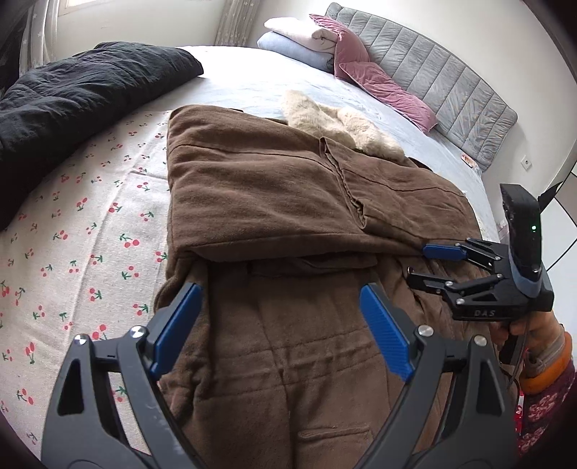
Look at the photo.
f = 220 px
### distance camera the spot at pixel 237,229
14.9 centimetres.

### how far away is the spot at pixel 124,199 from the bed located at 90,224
4.5 centimetres.

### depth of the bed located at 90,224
15.3 centimetres.

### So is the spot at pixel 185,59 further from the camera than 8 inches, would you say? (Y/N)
Y.

